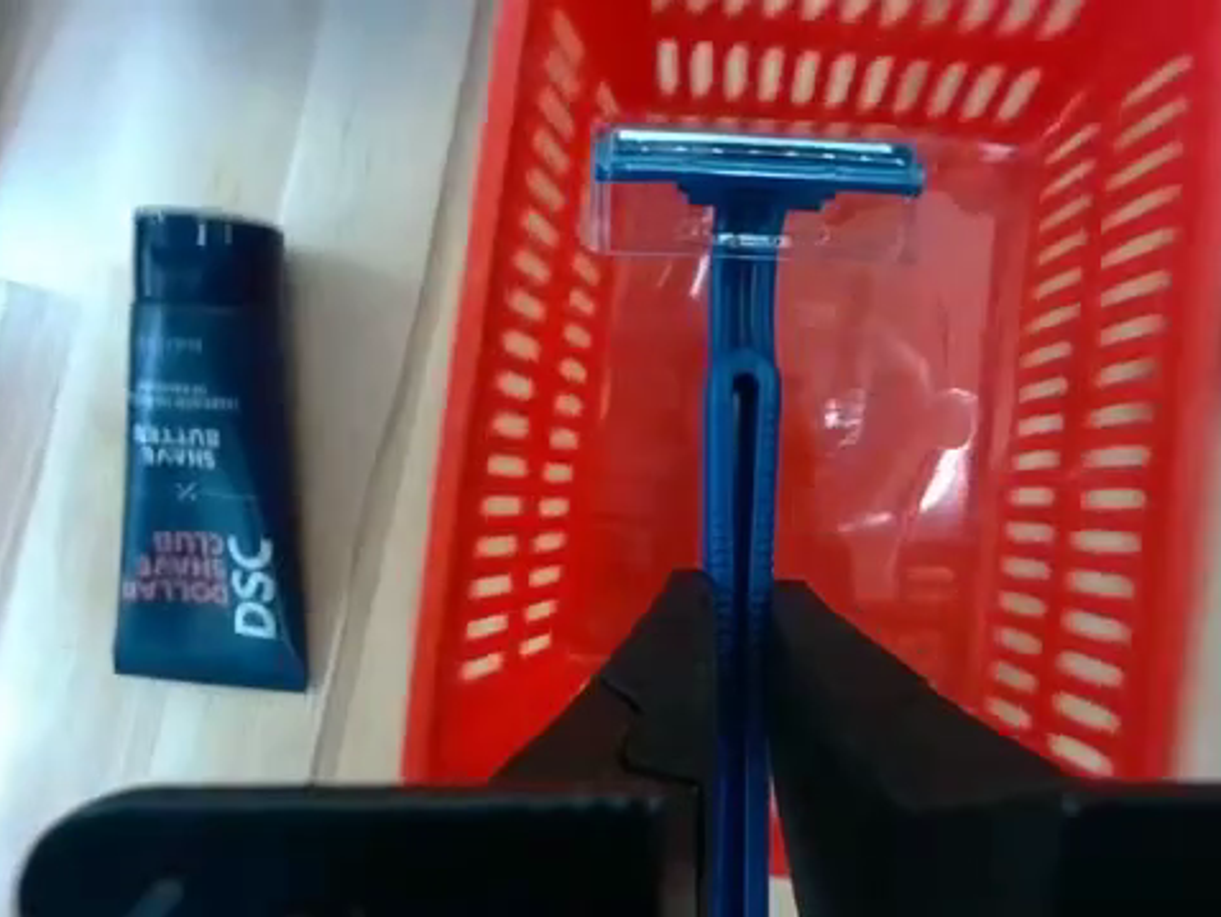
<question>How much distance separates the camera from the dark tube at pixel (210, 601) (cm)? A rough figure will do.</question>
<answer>Roughly 18 centimeters.</answer>
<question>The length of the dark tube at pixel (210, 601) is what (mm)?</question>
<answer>Roughly 100 millimeters.</answer>
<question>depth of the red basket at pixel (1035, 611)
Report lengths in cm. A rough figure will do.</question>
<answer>Roughly 16 centimeters.</answer>
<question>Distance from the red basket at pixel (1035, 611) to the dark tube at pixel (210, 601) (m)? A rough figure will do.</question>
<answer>Roughly 0.17 meters.</answer>
